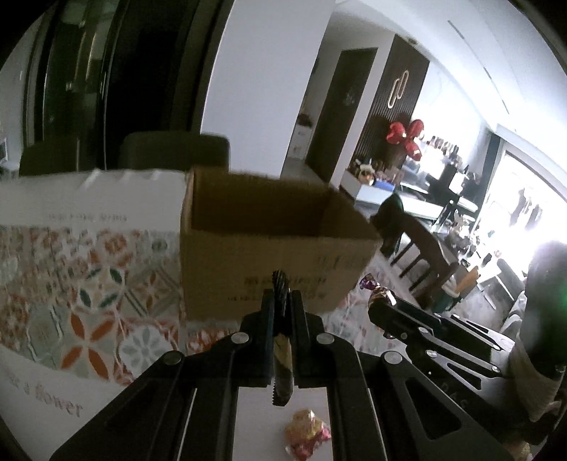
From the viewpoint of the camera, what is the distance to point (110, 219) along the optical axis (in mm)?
353

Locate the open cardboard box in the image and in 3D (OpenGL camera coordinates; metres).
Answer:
(270, 255), at (-0.012, -0.023, -0.210)

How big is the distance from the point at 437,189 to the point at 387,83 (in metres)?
2.034

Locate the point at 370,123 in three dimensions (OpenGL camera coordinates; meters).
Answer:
(1.015, 1.260, -2.211)

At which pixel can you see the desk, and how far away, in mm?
[249,420], 172 mm

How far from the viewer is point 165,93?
3.603 ft

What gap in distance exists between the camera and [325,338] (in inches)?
2.96

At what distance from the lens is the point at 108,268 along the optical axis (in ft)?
0.879

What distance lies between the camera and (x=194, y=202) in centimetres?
30.1

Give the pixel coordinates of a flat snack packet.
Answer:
(283, 365)

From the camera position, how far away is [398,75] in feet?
5.973

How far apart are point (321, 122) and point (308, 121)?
405mm

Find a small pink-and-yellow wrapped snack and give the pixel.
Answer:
(307,439)

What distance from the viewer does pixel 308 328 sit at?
86 millimetres

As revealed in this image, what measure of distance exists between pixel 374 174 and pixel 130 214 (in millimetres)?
2397

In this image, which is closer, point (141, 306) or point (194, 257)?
point (194, 257)

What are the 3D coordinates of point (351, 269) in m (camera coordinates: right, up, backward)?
(0.085, -0.048, -0.263)

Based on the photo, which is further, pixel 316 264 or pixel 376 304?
pixel 316 264

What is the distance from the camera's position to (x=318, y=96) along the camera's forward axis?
3204 mm

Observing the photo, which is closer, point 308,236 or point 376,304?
point 376,304

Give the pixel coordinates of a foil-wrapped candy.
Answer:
[374, 290]

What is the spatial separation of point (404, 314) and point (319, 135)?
11.448 feet
